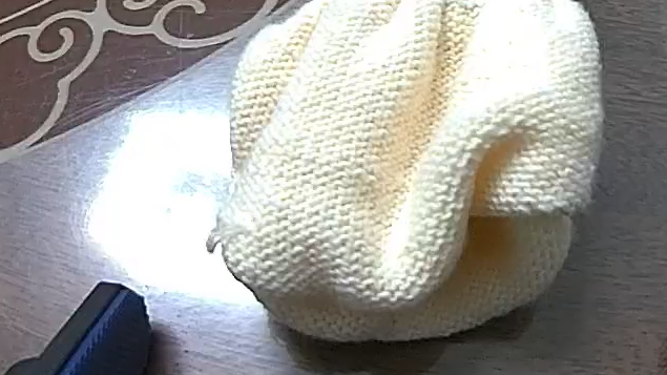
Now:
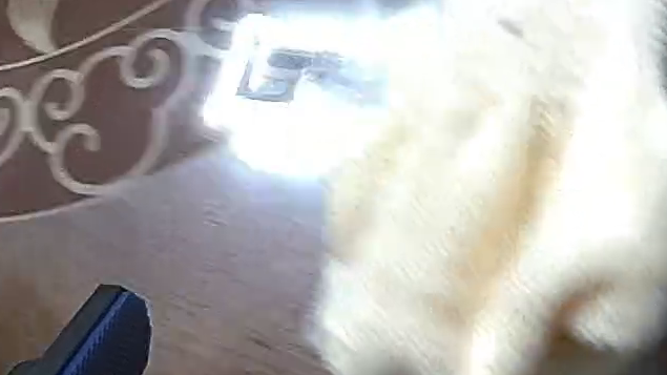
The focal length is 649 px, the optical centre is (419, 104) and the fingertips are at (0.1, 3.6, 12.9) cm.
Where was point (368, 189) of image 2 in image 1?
[275, 83]
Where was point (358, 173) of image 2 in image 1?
[265, 69]
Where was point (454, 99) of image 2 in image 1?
out of view
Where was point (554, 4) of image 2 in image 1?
out of view
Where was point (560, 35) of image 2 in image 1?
out of view
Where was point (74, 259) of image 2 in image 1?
out of view
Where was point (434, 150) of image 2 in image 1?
[342, 41]
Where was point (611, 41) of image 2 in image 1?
out of view
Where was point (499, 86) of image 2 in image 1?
out of view
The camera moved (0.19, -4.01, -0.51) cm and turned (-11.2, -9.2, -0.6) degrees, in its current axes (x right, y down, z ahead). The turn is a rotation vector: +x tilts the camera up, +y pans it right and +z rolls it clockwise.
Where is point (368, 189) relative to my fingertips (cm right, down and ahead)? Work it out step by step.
In image 1: (275, 83)
Lens distortion: small
Without the rotation = (275, 83) rotated by (11.2, 9.2, 0.6) degrees = (380, -46)
Parallax in y = -46 - 189 = -235 px
Pixels from centre = -46 - 104 = -150 px
Depth = (focal length · move down - pixels from centre · move ahead) / parallax = (649 · (-4.01) - (-150) · (-0.51)) / (-235) = (-2602.49 - 76.5) / (-235) = -2678.99 / (-235) = 11.4 cm
Right of the camera = (x - centre x) · depth / focal length = (368 - 419) · 11.4 / 649 = -0.9 cm
Down from the camera = (y - centre y) · depth / focal length = (189 - 104) · 11.4 / 649 = 1.5 cm
From the fingertips = (right, down, depth) - fingertips = (-0.9, 1.5, 11.4) - (0.1, 3.6, 12.9) = (-1.0, -2.1, -1.5) cm
Would closing now pinch that exact spot? no
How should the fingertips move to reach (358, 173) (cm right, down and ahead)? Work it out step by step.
In image 1: (265, 69)
Lens distortion: small
Without the rotation = (265, 69) rotated by (11.2, 9.2, 0.6) degrees = (370, -60)
Parallax in y = -60 - 173 = -233 px
Pixels from centre = -60 - 104 = -164 px
Depth = (focal length · move down - pixels from centre · move ahead) / parallax = (649 · (-4.01) - (-164) · (-0.51)) / (-233) = (-2602.49 - 83.64) / (-233) = -2686.13 / (-233) = 11.5 cm
Right of the camera = (x - centre x) · depth / focal length = (358 - 419) · 11.5 / 649 = -1.1 cm
Down from the camera = (y - centre y) · depth / focal length = (173 - 104) · 11.5 / 649 = 1.2 cm
From the fingertips = (right, down, depth) - fingertips = (-1.1, 1.2, 11.5) - (0.1, 3.6, 12.9) = (-1.2, -2.4, -1.4) cm
Would closing now pinch that exact spot? no
